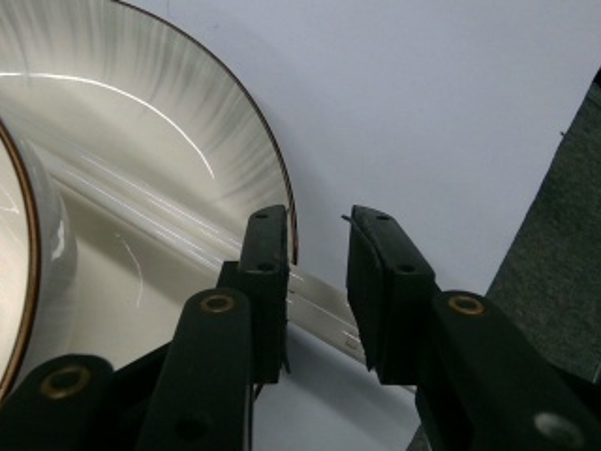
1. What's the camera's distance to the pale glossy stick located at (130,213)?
~0.141 m
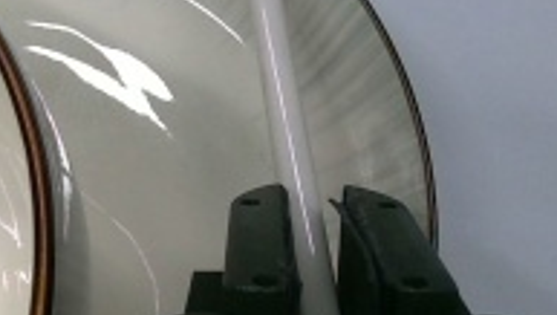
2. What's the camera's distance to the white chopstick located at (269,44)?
~0.103 m
